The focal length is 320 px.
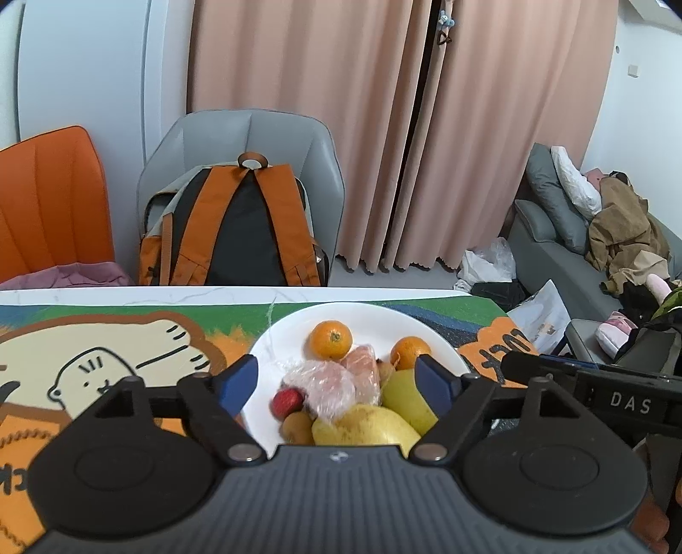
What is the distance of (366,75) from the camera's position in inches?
44.67

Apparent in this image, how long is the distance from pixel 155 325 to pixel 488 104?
5.417 feet

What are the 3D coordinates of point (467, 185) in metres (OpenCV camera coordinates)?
(0.704, -0.534, 1.560)

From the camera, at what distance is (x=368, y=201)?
148.3 centimetres

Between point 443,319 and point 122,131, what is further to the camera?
point 122,131

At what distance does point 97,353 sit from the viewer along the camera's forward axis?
25.8 centimetres

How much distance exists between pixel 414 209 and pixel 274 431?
1.50m

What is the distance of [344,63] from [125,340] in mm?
1280

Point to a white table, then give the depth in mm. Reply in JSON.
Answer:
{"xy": [128, 294], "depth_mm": 336}

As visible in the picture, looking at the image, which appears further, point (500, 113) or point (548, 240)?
point (548, 240)

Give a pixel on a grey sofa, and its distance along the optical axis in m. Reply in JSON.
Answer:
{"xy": [550, 230], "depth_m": 1.558}

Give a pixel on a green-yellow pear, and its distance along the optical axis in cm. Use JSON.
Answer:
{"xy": [405, 399], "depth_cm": 22.4}

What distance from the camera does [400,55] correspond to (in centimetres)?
106.5

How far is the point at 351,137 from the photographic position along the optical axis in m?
1.30

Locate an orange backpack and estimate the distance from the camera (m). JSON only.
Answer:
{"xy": [239, 226], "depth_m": 0.564}

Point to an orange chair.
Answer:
(51, 196)

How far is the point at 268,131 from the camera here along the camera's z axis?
65.2 centimetres

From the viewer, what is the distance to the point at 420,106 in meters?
1.26

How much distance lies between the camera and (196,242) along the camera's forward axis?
53.0cm

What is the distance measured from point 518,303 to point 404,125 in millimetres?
1083

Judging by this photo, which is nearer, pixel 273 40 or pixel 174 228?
pixel 174 228

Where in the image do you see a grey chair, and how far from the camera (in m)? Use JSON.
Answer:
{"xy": [256, 132], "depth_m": 0.656}

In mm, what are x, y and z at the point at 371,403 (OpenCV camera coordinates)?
(24, 87, 220)
